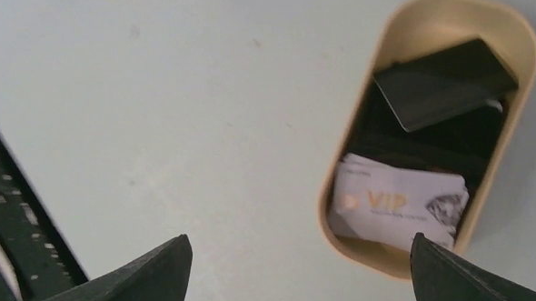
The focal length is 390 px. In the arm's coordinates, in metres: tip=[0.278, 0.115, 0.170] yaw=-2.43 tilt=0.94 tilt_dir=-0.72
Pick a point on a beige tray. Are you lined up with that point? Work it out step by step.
Beige tray: pixel (445, 18)
Spot straight below the gripper: (335, 231)
Offset right in the picture ≈ 0.078 m
Offset up in the picture ≈ 0.148 m
Picture right, in the arm's axes = (cos(yaw), sin(yaw)) = (cos(-2.43), sin(-2.43)) = (-0.757, -0.653)
Picture up, in the arm's axes = (-sin(yaw), cos(yaw)) = (0.653, -0.757)
Move = offset right · picture right + offset up · picture up = 0.078 · (-0.757, -0.653) + 0.148 · (0.653, -0.757) = (0.038, -0.163) m
New position = tip + move = (0.278, 0.115) + (0.038, -0.163) = (0.316, -0.048) m
Length of the move = √(0.038² + (-0.163)²) = 0.167 m
Lined up (within 0.02 m)? 0.167 ≥ 0.02, so no
